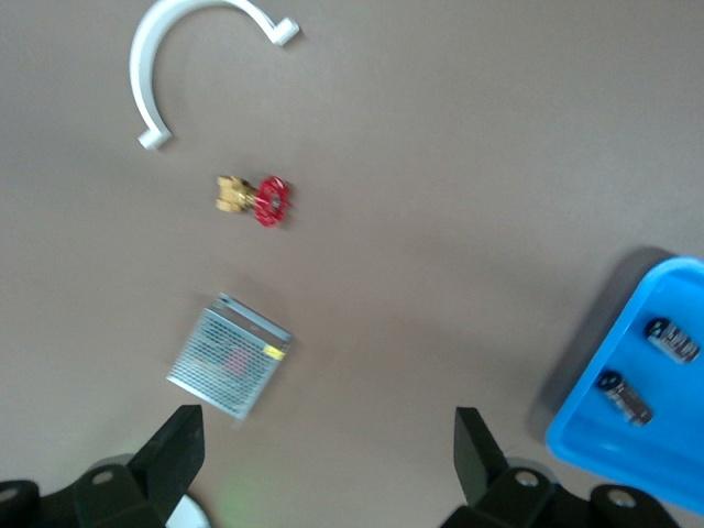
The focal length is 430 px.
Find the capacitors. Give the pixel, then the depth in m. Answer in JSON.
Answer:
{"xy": [671, 340], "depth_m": 0.441}

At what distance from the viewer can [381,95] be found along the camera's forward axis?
0.43m

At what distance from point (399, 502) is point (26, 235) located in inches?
22.70

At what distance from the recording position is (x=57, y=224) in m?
0.50

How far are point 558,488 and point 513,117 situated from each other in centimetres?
39.6

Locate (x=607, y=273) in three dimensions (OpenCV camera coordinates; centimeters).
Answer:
(27.4, 0.5, 46.0)

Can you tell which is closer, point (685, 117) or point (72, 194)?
point (685, 117)

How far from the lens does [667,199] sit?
1.424 ft

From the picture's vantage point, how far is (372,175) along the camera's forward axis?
0.45m

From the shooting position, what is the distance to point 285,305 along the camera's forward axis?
50.3 cm

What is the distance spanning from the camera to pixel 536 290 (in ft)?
1.55

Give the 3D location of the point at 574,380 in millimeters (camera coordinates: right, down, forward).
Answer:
(258, 131, 498)

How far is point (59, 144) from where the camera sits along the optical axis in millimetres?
473

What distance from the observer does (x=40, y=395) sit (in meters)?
0.57

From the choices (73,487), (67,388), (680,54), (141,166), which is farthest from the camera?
(67,388)

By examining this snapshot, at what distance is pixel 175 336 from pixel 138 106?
0.27m

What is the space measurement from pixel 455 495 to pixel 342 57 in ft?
1.79

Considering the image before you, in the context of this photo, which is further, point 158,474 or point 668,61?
point 668,61
